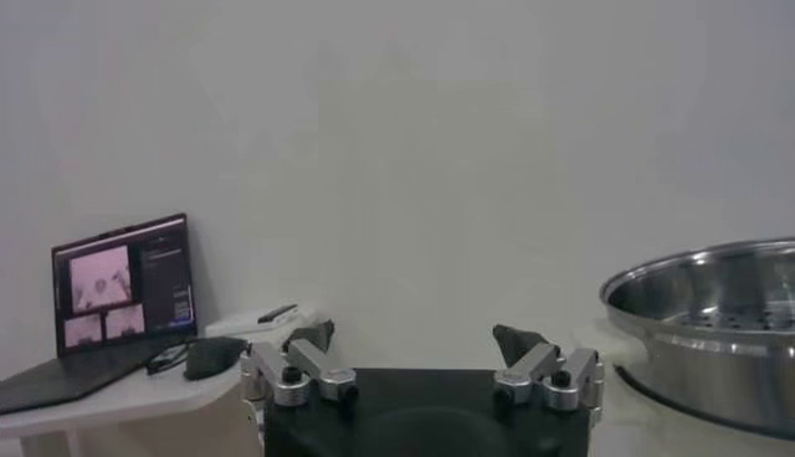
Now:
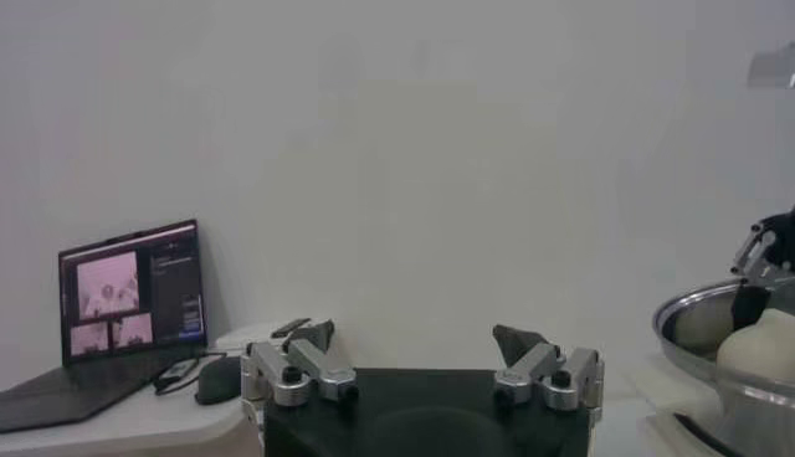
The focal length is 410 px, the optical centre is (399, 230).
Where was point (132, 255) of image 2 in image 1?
[123, 249]
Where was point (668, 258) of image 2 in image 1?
[629, 240]
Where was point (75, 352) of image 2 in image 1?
[69, 343]
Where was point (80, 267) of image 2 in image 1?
[73, 262]
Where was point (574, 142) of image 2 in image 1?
[540, 133]
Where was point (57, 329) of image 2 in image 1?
[51, 321]
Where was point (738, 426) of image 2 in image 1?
[658, 370]
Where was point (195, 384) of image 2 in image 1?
[184, 363]
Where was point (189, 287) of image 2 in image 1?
[179, 278]
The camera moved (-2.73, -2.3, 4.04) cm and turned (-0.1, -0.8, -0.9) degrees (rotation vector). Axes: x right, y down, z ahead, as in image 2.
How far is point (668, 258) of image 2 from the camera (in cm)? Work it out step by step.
In image 1: (629, 240)
Lens distortion: small
Without the rotation = (629, 240) rotated by (0.1, 0.8, 0.9) degrees = (636, 243)
Shift in x = 636 - 668 = -32 px
Pixels from centre = 636 - 399 = 237 px
Depth = (focal length · move right - pixels from centre · move ahead) / shift = (410 · (-2.73) - 237 · 4.04) / (-32) = (-1119.3 - 957.48) / (-32) = -2076.78 / (-32) = 64.9 cm
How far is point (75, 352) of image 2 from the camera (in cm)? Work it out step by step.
In image 1: (69, 343)
Lens distortion: small
Without the rotation = (69, 343) rotated by (0.1, 0.8, 0.9) degrees = (77, 336)
Shift in y = 336 - 352 = -16 px
Pixels from centre = 336 - 230 = 106 px
Depth = (focal length · move down - pixels from centre · move ahead) / shift = (410 · (-2.3) - 106 · 4.04) / (-16) = (-943 - 428.24) / (-16) = -1371.24 / (-16) = 85.7 cm
